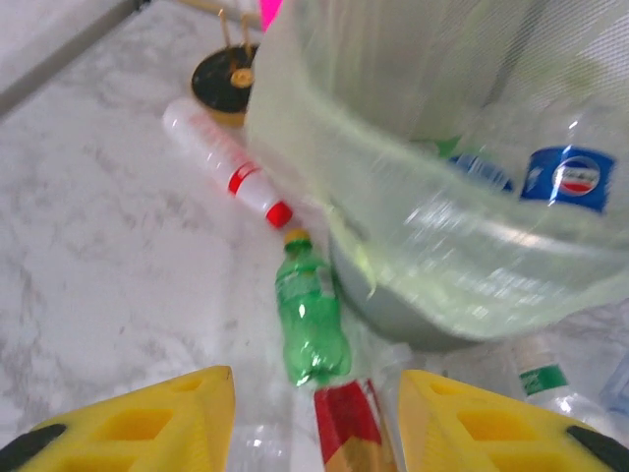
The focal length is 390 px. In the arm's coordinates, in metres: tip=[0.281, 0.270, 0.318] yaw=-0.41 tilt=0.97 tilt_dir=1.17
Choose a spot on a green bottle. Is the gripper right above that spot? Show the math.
Green bottle: pixel (313, 319)
Going straight down, the gripper lands at: (321, 444)
Gap right in the image ~ -0.007 m
Gap up in the image ~ 0.102 m
Image right, in the arm's axes = (cos(yaw), sin(yaw)) = (cos(-0.41), sin(-0.41)) = (0.917, -0.399)
Image up, in the arm's axes = (-sin(yaw), cos(yaw)) = (0.399, 0.917)
Move = gap right * image right + gap up * image up = -0.007 * (0.917, -0.399) + 0.102 * (0.399, 0.917) = (0.034, 0.096) m
Goal = tip + move = (0.281, 0.270) + (0.034, 0.096) = (0.315, 0.366) m
Distance to move = sqrt(0.034**2 + 0.096**2) = 0.102 m
Lined up (within 0.02 m)? 0.102 >= 0.02, so no
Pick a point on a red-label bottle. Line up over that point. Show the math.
Red-label bottle: pixel (214, 152)
Going straight down, the gripper lands at: (321, 444)
Gap right in the image ~ -0.124 m
Gap up in the image ~ 0.300 m
Image right, in the arm's axes = (cos(yaw), sin(yaw)) = (cos(-0.41), sin(-0.41)) = (0.917, -0.399)
Image up, in the arm's axes = (-sin(yaw), cos(yaw)) = (0.399, 0.917)
Move = gap right * image right + gap up * image up = -0.124 * (0.917, -0.399) + 0.300 * (0.399, 0.917) = (0.006, 0.325) m
Goal = tip + move = (0.281, 0.270) + (0.006, 0.325) = (0.287, 0.595) m
Distance to move = sqrt(0.006**2 + 0.325**2) = 0.325 m
Already lined up (within 0.02 m)? 0.325 >= 0.02, so no
